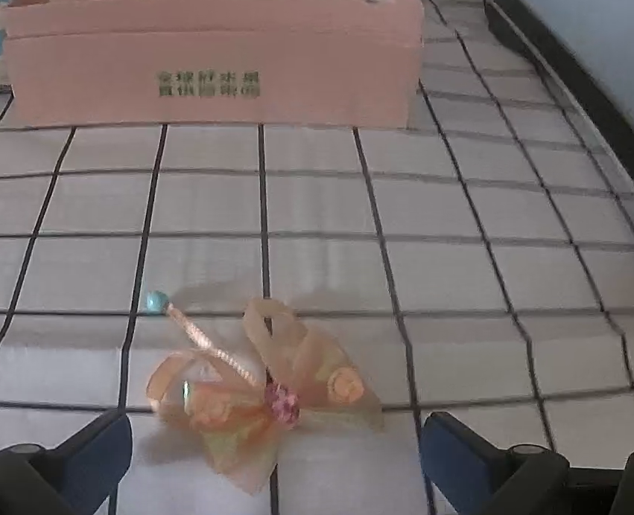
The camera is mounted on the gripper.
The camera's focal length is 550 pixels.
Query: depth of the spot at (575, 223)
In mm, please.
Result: Approximately 244 mm.
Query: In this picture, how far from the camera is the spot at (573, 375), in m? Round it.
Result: I'd say 0.19 m.
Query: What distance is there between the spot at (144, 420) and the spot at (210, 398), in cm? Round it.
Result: Estimated: 2 cm.
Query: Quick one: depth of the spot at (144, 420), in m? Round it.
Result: Estimated at 0.16 m.
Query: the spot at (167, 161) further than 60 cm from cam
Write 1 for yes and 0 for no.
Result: 0
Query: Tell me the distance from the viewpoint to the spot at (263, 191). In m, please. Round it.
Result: The depth is 0.23 m.
